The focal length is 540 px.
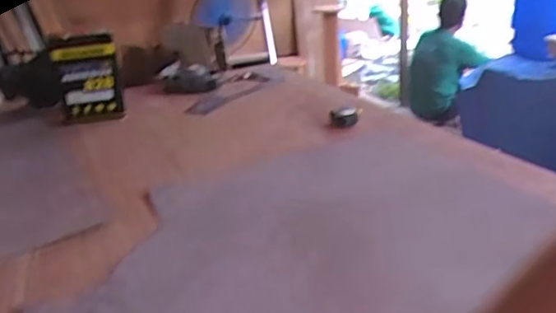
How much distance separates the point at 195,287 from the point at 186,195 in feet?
0.88

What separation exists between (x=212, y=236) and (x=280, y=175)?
0.678 feet

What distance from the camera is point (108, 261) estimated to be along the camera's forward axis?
0.90m

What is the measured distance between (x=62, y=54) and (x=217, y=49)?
76.2 cm

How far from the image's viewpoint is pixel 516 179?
1036 mm

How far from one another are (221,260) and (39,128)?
954 mm

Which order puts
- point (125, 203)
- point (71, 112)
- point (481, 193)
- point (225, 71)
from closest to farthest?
point (481, 193), point (125, 203), point (71, 112), point (225, 71)

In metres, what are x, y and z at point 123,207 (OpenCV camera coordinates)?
(-0.320, 0.105, 1.122)

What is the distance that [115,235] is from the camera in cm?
95.0

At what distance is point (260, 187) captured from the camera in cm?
100.2

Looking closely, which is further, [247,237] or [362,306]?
[247,237]

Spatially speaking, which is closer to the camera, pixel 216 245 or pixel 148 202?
pixel 216 245

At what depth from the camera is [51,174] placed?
119.9cm

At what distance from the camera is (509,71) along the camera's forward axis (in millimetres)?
2726

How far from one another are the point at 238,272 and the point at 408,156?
19.52 inches

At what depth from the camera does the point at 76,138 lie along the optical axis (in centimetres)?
146.0

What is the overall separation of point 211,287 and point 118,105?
105.1cm

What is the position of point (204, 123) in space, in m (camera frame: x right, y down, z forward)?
(-0.205, -0.091, 1.510)

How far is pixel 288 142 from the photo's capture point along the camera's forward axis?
1.41 metres

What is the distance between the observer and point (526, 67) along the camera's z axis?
2.63 m

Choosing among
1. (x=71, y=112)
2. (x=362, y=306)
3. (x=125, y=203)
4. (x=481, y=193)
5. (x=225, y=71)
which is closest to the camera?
(x=362, y=306)

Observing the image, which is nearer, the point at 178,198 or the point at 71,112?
the point at 178,198

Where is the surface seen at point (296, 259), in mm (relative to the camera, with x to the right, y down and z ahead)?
(30, 164, 867)
